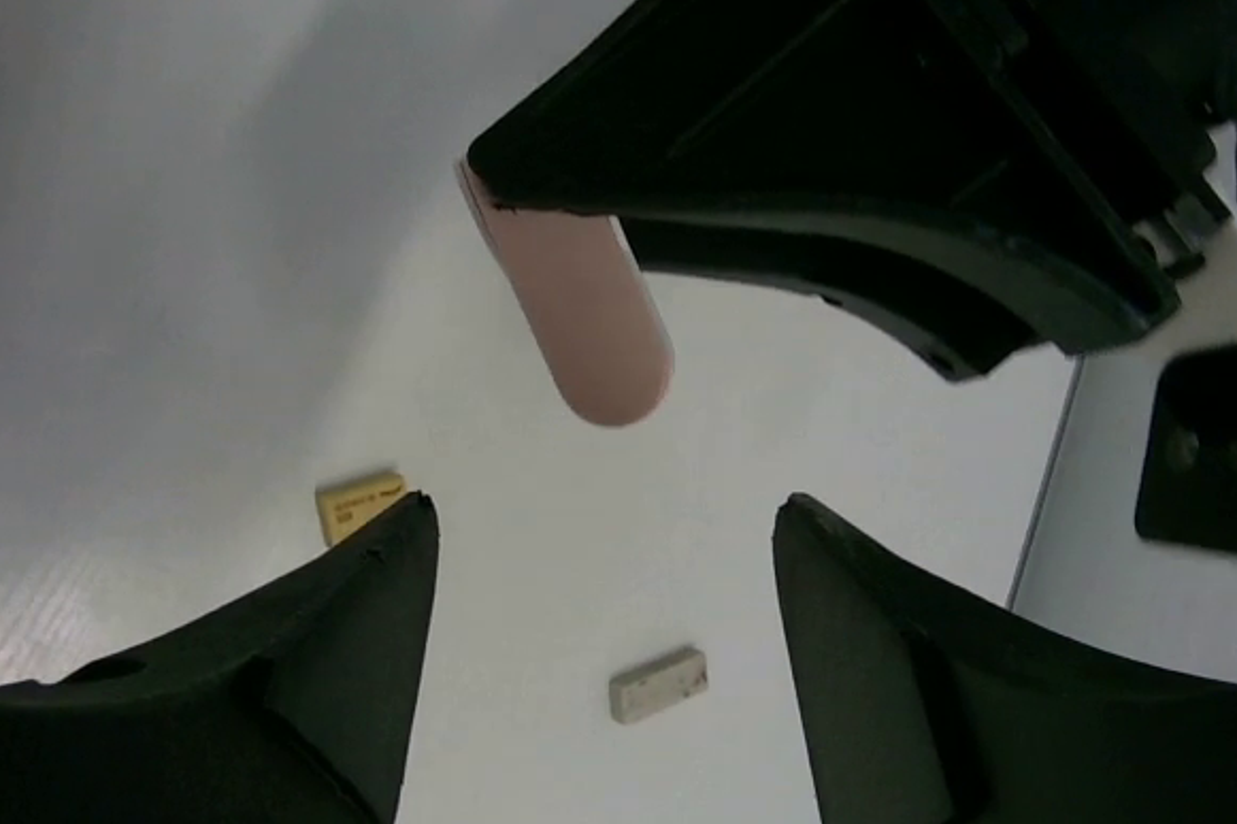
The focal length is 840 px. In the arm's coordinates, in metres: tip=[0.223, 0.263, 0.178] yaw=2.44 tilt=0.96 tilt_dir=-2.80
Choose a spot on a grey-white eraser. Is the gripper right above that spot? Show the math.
Grey-white eraser: at (673, 678)
Spot straight below the gripper: (295, 430)
Error right in the image ≈ 0.174 m
Error up in the image ≈ -0.135 m
Image right, in the arm's axes = (cos(yaw), sin(yaw)) = (cos(2.44), sin(2.44)) = (-0.764, 0.645)
Image up, in the arm's axes = (-sin(yaw), cos(yaw)) = (-0.645, -0.764)
Move = error right × image right + error up × image up = 0.174 × (-0.764, 0.645) + (-0.135) × (-0.645, -0.764) = (-0.046, 0.215) m
New position = tip + move = (0.223, 0.263) + (-0.046, 0.215) = (0.177, 0.478) m
Length of the move = √((-0.046)² + 0.215²) = 0.220 m
Lined up (within 0.02 m)? 0.220 ≥ 0.02, so no
